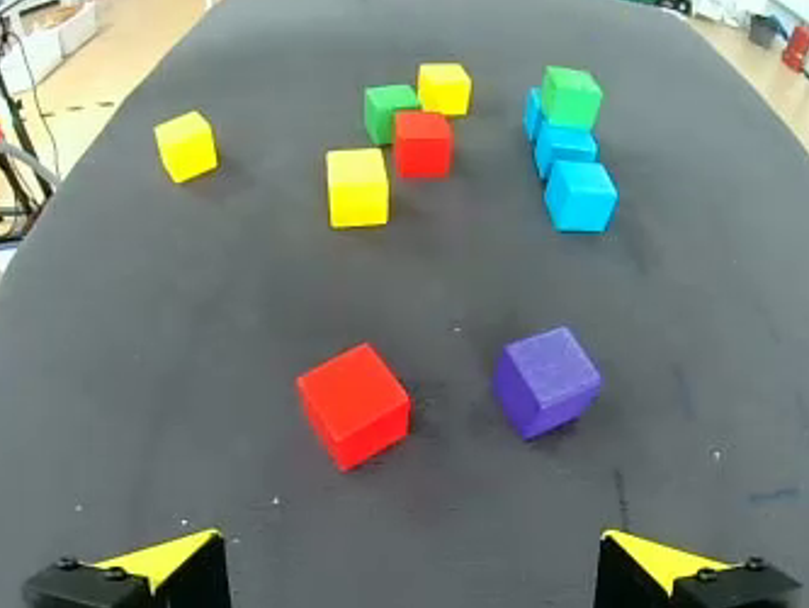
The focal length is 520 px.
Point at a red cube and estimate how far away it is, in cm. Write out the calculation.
Location: (353, 400)
Opposite edges: (314, 429), (398, 380)
Apparent size = sqrt((398 - 314)**2 + (429 - 380)**2) = 97 px
Actual size ~ 3.4 cm
Depth = focal length * actual size / apparent size = 520 * 3.4 / 97 = 18.2 cm
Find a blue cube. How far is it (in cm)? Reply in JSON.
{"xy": [579, 195], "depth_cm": 26.0}
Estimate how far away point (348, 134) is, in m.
0.318
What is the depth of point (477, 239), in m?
0.268
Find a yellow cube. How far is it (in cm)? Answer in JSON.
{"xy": [185, 139], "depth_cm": 26.4}
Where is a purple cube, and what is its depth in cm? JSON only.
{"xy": [547, 383], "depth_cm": 18.6}
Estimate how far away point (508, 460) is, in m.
0.200
